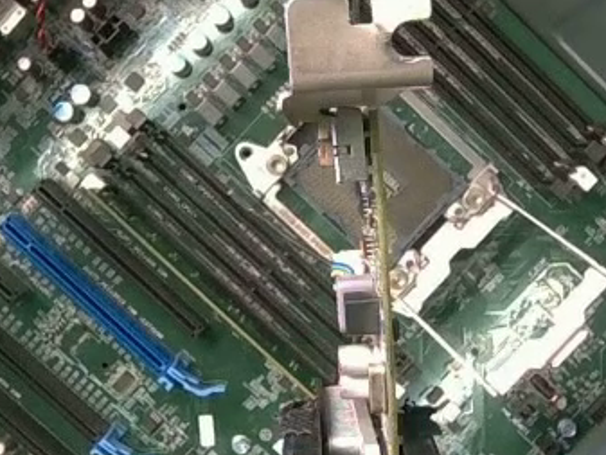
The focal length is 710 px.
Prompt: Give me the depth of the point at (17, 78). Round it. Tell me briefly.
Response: The point at (17, 78) sits about 29 cm away.

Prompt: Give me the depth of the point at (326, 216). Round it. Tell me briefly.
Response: The point at (326, 216) sits about 30 cm away.

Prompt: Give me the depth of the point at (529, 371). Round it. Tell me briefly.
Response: The point at (529, 371) sits about 25 cm away.

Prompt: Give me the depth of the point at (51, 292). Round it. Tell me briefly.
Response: The point at (51, 292) sits about 30 cm away.

